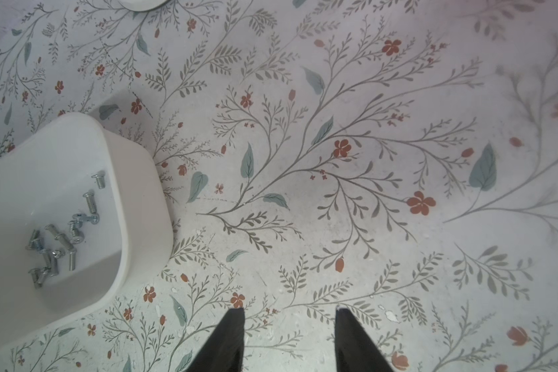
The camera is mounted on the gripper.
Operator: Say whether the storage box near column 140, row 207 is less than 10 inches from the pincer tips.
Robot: Yes.
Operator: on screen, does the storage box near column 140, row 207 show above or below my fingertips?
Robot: Above.
